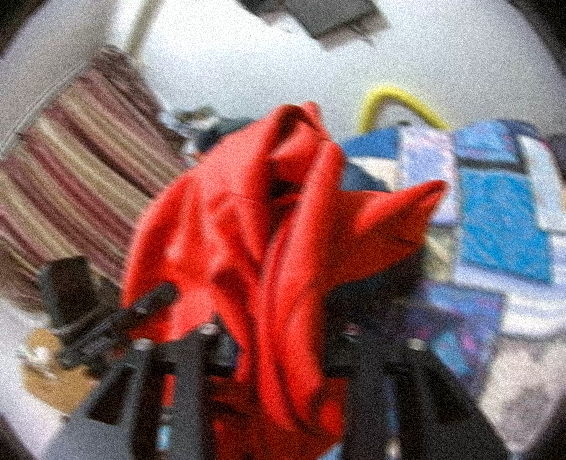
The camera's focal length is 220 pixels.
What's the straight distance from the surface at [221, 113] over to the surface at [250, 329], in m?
~1.815 m
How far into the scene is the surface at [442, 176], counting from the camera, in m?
~0.367 m
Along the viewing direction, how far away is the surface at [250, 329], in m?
~0.074 m
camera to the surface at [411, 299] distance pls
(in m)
~0.288 m
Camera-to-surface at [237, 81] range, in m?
~1.218 m
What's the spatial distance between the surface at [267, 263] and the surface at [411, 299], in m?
~0.316 m
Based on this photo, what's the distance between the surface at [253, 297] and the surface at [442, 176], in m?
~0.499 m
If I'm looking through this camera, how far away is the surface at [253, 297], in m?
~0.078 m
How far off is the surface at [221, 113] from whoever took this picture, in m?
~1.515 m
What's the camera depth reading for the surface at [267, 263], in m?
~0.079 m
